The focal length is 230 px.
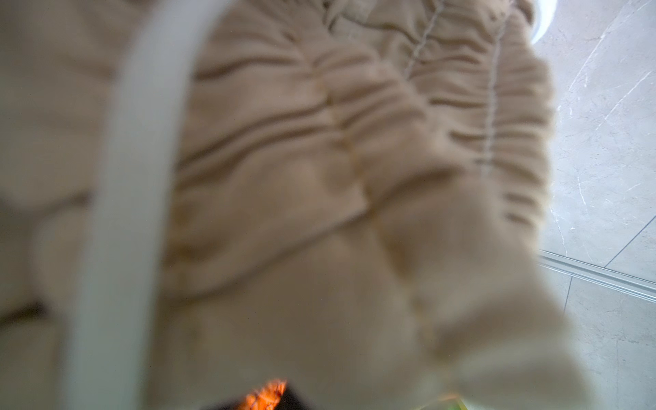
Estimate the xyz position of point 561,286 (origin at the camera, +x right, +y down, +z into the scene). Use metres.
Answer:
(0.658, 0.236, 0.644)

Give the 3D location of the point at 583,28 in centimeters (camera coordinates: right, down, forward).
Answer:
(26.9, -16.4, 23.9)

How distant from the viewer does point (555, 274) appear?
2.169ft

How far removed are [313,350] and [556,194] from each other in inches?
23.67

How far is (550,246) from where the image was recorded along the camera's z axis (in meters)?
0.631

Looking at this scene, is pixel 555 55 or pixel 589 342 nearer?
pixel 555 55

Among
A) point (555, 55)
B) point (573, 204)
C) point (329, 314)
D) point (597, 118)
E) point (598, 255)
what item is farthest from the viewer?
point (598, 255)

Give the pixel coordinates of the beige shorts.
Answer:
(319, 177)

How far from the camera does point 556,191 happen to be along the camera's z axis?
450 mm

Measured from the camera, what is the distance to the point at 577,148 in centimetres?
35.4

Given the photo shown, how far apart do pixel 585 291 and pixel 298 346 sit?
2.960ft

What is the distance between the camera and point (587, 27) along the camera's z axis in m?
0.237

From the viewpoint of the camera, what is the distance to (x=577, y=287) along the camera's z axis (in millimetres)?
626

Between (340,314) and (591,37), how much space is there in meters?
0.374

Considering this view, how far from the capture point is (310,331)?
0.082 metres

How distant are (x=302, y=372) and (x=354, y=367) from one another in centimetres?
1.8

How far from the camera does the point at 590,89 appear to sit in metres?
0.281

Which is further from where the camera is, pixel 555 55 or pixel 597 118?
pixel 597 118
